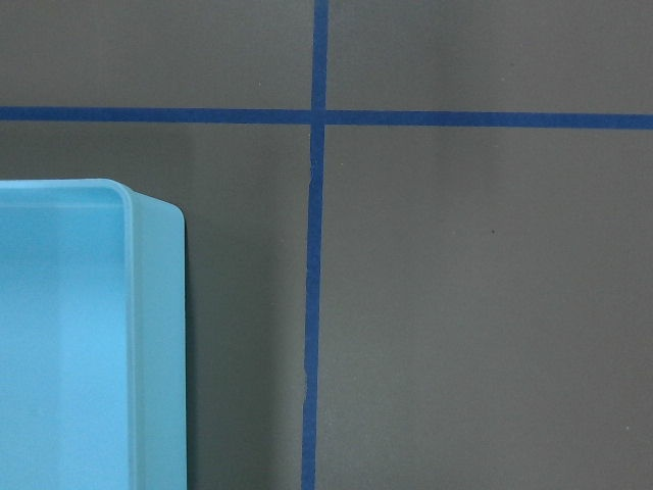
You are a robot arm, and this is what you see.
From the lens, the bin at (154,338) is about 27.7 centimeters away.
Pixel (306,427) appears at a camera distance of 35.1 centimeters.
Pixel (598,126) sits 33.5 centimeters from the camera.
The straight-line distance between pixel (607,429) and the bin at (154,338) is 32.4 centimeters.
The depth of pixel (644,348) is 34.0 centimeters.
